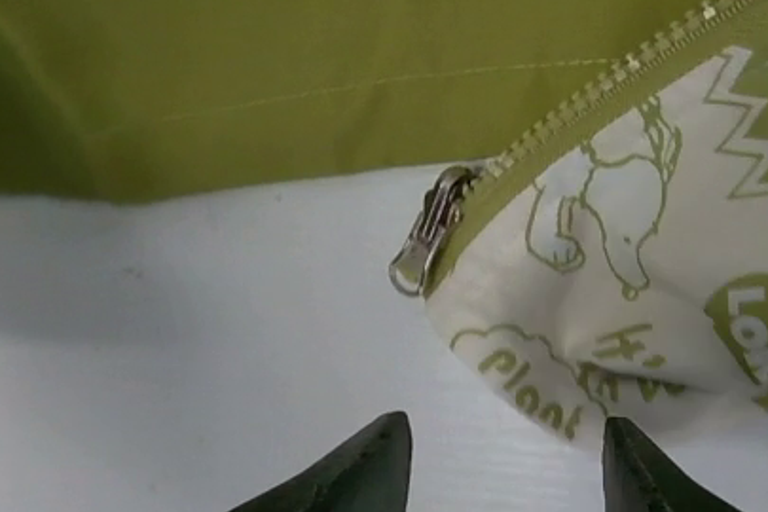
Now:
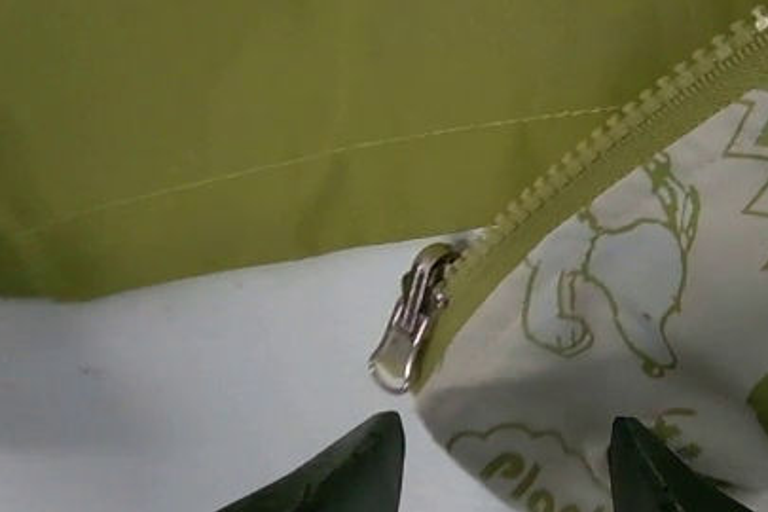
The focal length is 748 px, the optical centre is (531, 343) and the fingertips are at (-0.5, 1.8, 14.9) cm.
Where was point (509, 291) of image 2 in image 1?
[516, 210]
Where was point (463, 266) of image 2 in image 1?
[479, 186]
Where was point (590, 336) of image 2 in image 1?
[582, 256]
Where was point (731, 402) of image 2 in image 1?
[696, 306]
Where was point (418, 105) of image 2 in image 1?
[459, 47]
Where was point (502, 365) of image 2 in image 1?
[505, 275]
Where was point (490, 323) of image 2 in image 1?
[497, 238]
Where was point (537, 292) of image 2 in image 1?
[540, 213]
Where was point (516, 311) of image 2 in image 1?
[521, 229]
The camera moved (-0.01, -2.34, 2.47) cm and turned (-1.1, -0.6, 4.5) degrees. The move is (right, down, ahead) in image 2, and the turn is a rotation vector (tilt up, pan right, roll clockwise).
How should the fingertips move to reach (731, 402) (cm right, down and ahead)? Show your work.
In image 1: (696, 306)
Lens distortion: small
Corrected for the turn = (696, 306) rotated by (1.1, 0.6, -4.5) degrees = (700, 278)
Shift in y = 278 - 402 = -124 px
Pixels from centre = 278 - 343 = -65 px
Depth = (focal length * move down - pixels from centre * move ahead) / shift = (748 * (-2.34) - (-65) * 2.47) / (-124) = (-1750.32 - (-160.55)) / (-124) = -1589.77 / (-124) = 12.8 cm
Right of the camera = (x - centre x) * depth / focal length = (731 - 531) * 12.8 / 748 = 3.4 cm
Down from the camera = (y - centre y) * depth / focal length = (402 - 343) * 12.8 / 748 = 1.0 cm
From the fingertips = (right, down, depth) - fingertips = (3.4, 1.0, 12.8) - (-0.5, 1.8, 14.9) = (3.9, -0.8, -2.1) cm
Between the fingers? no
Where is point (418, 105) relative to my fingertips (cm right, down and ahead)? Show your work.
In image 1: (459, 47)
Lens distortion: small
Corrected for the turn = (459, 47) rotated by (1.1, 0.6, -4.5) degrees = (443, 37)
Shift in y = 37 - 105 = -68 px
Pixels from centre = 37 - 343 = -306 px
Depth = (focal length * move down - pixels from centre * move ahead) / shift = (748 * (-2.34) - (-306) * 2.47) / (-68) = (-1750.32 - (-755.82)) / (-68) = -994.5 / (-68) = 14.6 cm
Right of the camera = (x - centre x) * depth / focal length = (418 - 531) * 14.6 / 748 = -2.2 cm
Down from the camera = (y - centre y) * depth / focal length = (105 - 343) * 14.6 / 748 = -4.6 cm
From the fingertips = (right, down, depth) - fingertips = (-2.2, -4.6, 14.6) - (-0.5, 1.8, 14.9) = (-1.7, -6.4, -0.3) cm
Between the fingers? no
